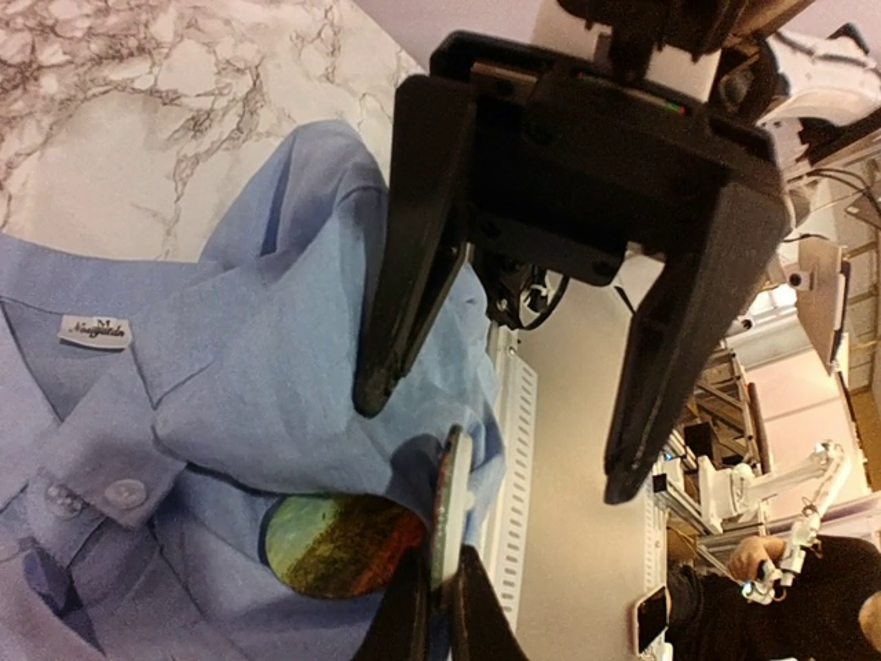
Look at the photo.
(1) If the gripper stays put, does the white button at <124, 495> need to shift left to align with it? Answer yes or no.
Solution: no
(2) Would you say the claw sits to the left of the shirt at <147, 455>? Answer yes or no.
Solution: no
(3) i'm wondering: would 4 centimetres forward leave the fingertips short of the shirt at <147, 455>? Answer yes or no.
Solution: no
